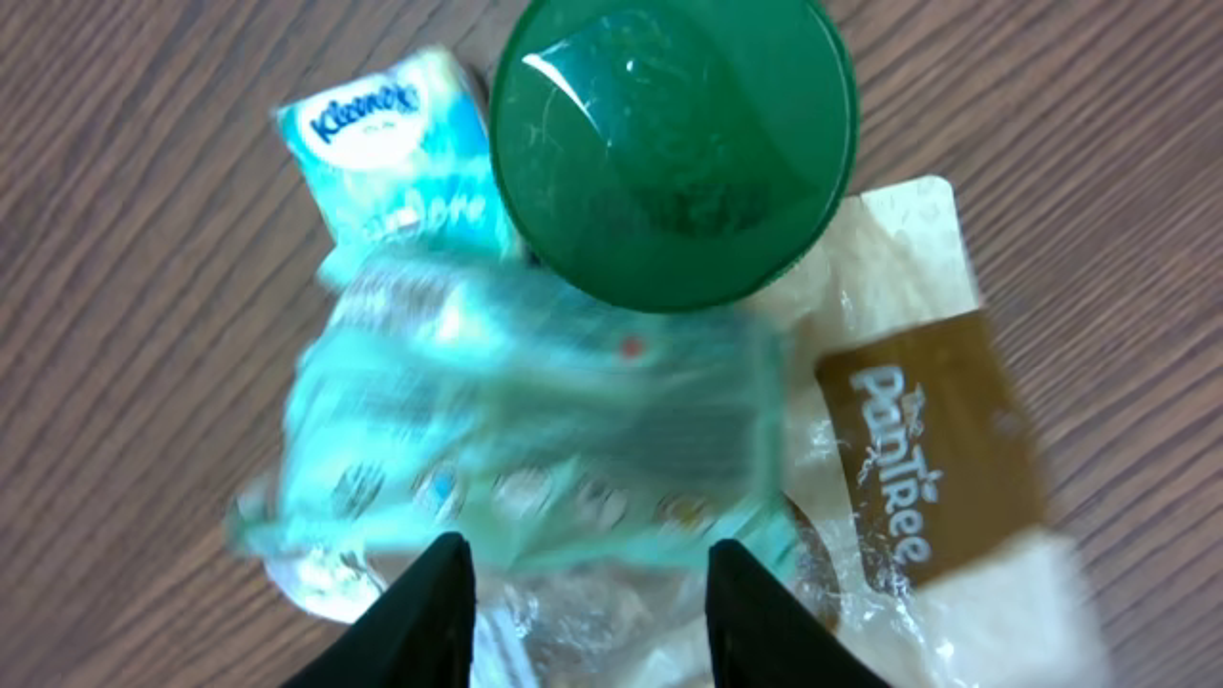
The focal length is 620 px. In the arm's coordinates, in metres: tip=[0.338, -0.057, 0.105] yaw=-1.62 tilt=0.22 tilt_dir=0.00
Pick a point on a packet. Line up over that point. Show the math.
Packet: pixel (385, 136)
Where the gripper would land: (609, 446)
Offset right in the picture ≈ -0.060 m
Offset up in the picture ≈ 0.073 m
Picture right, in the arm's axes = (cos(yaw), sin(yaw)) = (cos(-1.62), sin(-1.62)) = (-0.049, -0.999)
Picture up, in the arm's axes = (-sin(yaw), cos(yaw)) = (0.999, -0.049)
Move = offset right · picture right + offset up · picture up = -0.060 · (-0.049, -0.999) + 0.073 · (0.999, -0.049) = (0.076, 0.056) m
New position = tip + move = (0.338, -0.057) + (0.076, 0.056) = (0.414, -0.001) m
Length of the move = √(0.076² + 0.056²) = 0.094 m
Lined up before moving (within 0.02 m)? 0.094 ≥ 0.02, so no
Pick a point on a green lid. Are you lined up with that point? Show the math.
Green lid: pixel (677, 102)
Where the gripper would land: (609, 446)
Offset right in the picture ≈ 0.012 m
Offset up in the picture ≈ 0.073 m
Picture right, in the arm's axes = (cos(yaw), sin(yaw)) = (cos(-1.62), sin(-1.62)) = (-0.049, -0.999)
Picture up, in the arm's axes = (-sin(yaw), cos(yaw)) = (0.999, -0.049)
Move = offset right · picture right + offset up · picture up = 0.012 · (-0.049, -0.999) + 0.073 · (0.999, -0.049) = (0.072, -0.016) m
New position = tip + move = (0.338, -0.057) + (0.072, -0.016) = (0.410, -0.073) m
Length of the move = √(0.072² + (-0.016)²) = 0.074 m
Lined up (within 0.02 m)? 0.074 ≥ 0.02, so no
